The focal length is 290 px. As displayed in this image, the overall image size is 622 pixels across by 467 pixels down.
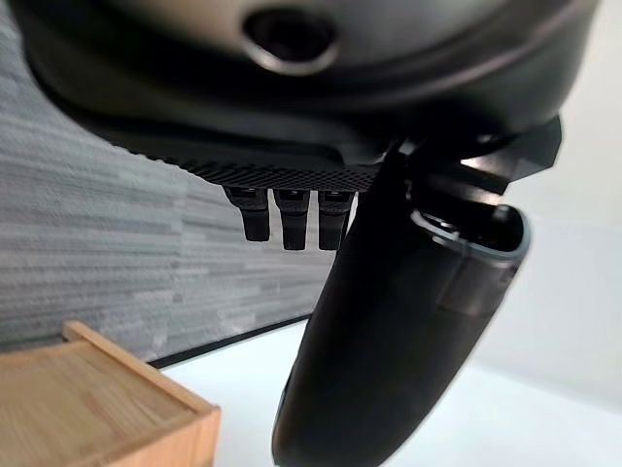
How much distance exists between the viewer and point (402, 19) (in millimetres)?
39

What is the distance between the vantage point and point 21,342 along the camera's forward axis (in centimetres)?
54.6

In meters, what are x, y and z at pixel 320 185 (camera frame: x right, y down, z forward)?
(-0.002, -0.020, 0.098)

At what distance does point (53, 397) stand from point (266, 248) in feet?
2.482

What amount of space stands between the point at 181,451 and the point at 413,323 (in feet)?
1.412

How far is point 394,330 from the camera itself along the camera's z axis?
6.2 cm

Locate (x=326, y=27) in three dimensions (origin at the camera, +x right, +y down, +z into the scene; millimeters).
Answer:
(0, -30, 41)

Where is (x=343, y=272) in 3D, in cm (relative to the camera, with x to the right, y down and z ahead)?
(0.4, 0.7, 6.9)

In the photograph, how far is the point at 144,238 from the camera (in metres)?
0.717

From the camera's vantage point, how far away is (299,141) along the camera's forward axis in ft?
0.197

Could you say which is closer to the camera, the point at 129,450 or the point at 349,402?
the point at 349,402

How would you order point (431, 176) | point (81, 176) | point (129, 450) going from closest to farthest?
point (431, 176) → point (129, 450) → point (81, 176)

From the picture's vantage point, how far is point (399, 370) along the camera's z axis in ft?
0.210

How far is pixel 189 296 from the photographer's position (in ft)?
2.766

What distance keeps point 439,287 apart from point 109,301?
81.2 cm

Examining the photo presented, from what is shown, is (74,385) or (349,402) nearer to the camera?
(349,402)

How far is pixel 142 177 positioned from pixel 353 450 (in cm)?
77.9

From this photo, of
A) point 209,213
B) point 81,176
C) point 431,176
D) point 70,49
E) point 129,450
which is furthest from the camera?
point 209,213

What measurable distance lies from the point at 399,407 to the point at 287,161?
6.3cm

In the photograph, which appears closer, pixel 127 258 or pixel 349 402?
pixel 349 402

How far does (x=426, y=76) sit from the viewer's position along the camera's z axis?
0.149 feet

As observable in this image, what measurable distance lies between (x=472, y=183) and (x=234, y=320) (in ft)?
3.372

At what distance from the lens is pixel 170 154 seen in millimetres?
68
